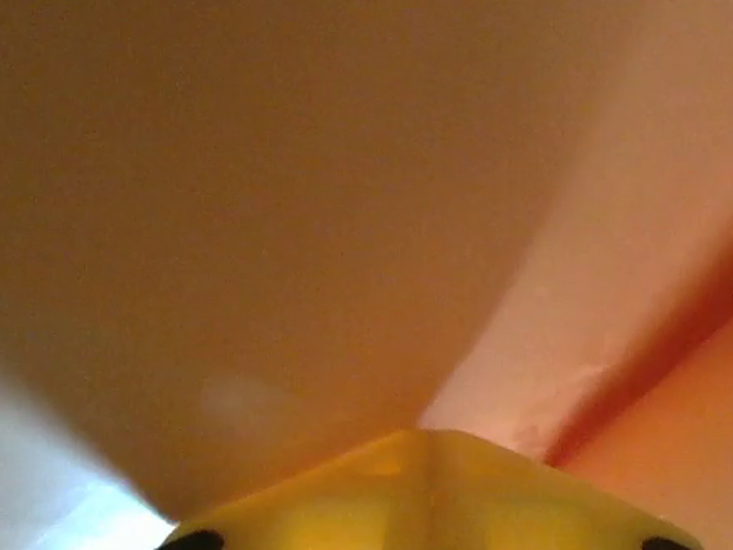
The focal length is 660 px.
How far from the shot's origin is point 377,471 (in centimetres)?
7.8

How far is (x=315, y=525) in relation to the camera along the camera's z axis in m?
0.071

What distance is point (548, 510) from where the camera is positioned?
70 millimetres

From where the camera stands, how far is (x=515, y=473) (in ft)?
0.249

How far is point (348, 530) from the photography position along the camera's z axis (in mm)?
69

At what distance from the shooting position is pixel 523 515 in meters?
0.070

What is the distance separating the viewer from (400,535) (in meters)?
0.065

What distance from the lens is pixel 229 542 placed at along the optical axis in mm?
65
